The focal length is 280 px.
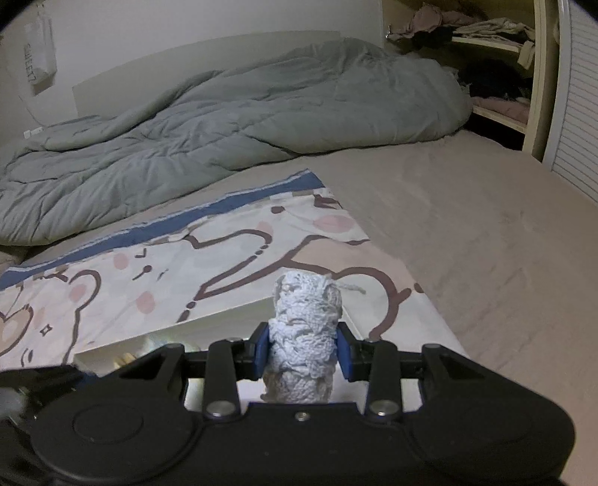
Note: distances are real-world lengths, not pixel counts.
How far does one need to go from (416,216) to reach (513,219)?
0.21 meters

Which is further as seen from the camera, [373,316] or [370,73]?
[370,73]

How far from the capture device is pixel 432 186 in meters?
0.53

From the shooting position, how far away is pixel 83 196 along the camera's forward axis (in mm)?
524

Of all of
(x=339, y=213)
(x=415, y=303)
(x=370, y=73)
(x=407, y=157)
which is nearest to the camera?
(x=415, y=303)

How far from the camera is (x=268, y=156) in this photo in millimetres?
663

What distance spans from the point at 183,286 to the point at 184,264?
0.05 meters

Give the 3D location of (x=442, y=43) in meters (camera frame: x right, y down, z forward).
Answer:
(0.521, -0.822, 0.720)

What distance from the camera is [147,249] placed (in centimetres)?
43.3

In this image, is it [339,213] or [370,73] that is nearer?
[339,213]

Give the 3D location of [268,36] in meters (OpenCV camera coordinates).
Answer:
(-0.151, -0.902, 0.855)

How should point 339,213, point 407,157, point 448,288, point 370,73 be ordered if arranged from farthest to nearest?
point 370,73 > point 407,157 > point 339,213 > point 448,288

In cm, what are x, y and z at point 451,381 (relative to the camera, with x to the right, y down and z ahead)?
(4.0, 3.3, 6.3)

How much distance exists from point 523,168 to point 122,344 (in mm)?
923

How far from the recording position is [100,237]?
1.682ft

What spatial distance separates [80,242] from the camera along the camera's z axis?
51.2 centimetres

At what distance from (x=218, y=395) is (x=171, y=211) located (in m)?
0.58

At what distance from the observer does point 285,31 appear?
869mm

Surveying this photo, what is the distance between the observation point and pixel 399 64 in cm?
77.2

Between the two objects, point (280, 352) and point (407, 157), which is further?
point (407, 157)

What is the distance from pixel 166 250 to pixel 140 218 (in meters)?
0.20

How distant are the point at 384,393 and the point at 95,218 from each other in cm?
73.9

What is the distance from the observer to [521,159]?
1.931 feet
